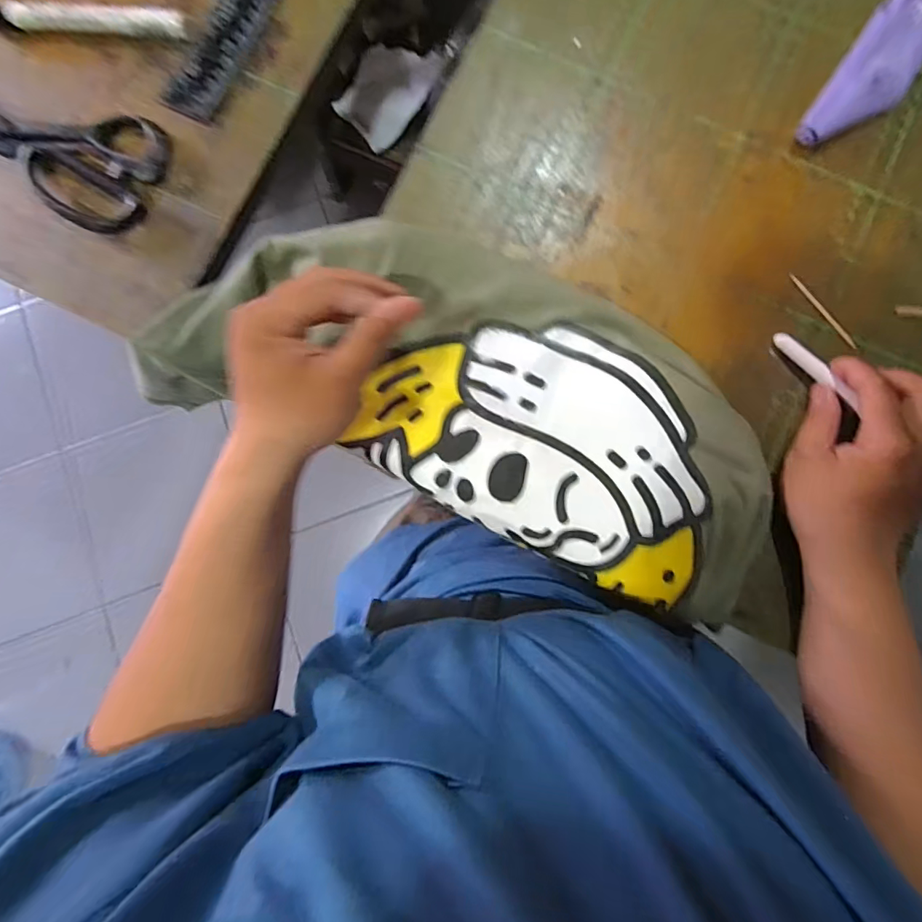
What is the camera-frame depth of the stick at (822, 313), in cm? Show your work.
Edge pixels: (790, 274), (857, 350)
Real span across the line of sight ≈ 6.8 cm
Span in pixels = √((857 - 790)² + (350 - 274)²) = 101 px
Focal length ≈ 490 px
Depth = focal length × real span / span in pixels = 490 × 6.8 / 101 = 33.0 cm
